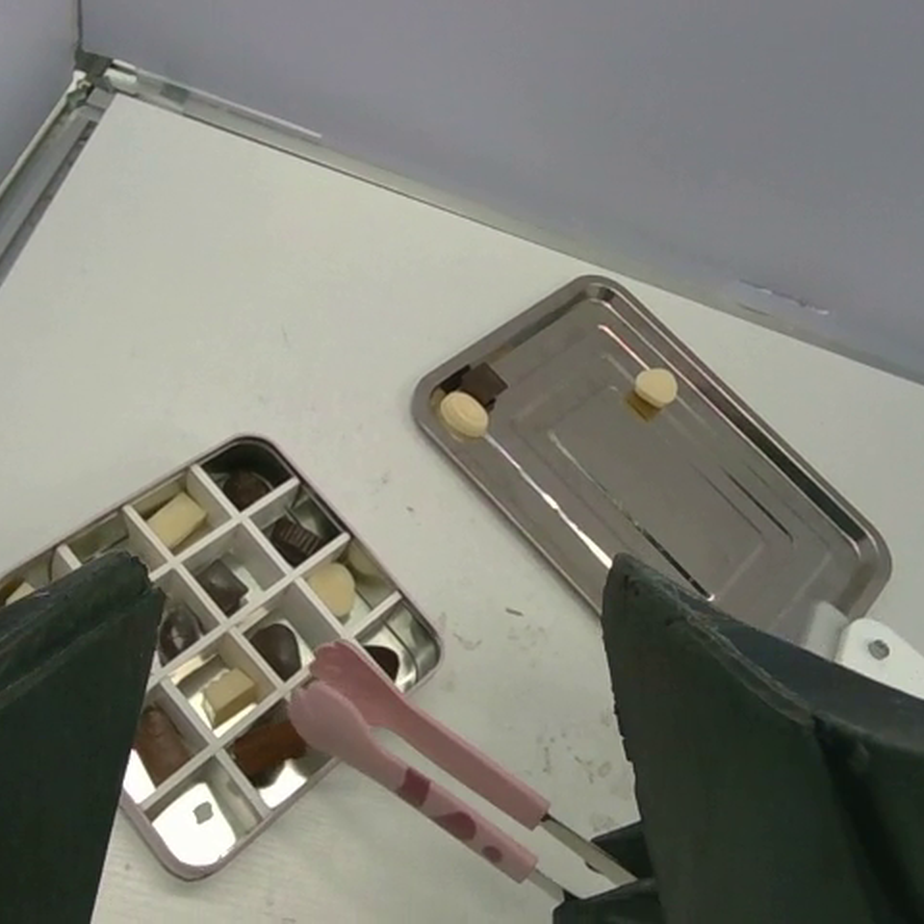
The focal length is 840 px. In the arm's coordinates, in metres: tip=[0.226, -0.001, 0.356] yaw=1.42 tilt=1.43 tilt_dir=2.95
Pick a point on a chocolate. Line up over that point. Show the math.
Chocolate: at (270, 640)
Going straight down, the gripper lands at: (201, 828)
Gap right in the image ~ 0.024 m
Gap up in the image ~ 0.097 m
Image right, in the arm's axes = (cos(yaw), sin(yaw)) = (cos(1.42), sin(1.42)) = (0.150, 0.989)
Image up, in the arm's axes = (-sin(yaw), cos(yaw)) = (-0.989, 0.150)
Move = gap right * image right + gap up * image up = 0.024 * (0.150, 0.989) + 0.097 * (-0.989, 0.150) = (-0.092, 0.038) m
Target = tip + move = (0.226, -0.001) + (-0.092, 0.038) = (0.134, 0.037) m
Distance to move = sqrt((-0.092)**2 + 0.038**2) = 0.100 m
Already lined up (within 0.02 m)? 0.100 >= 0.02, so no
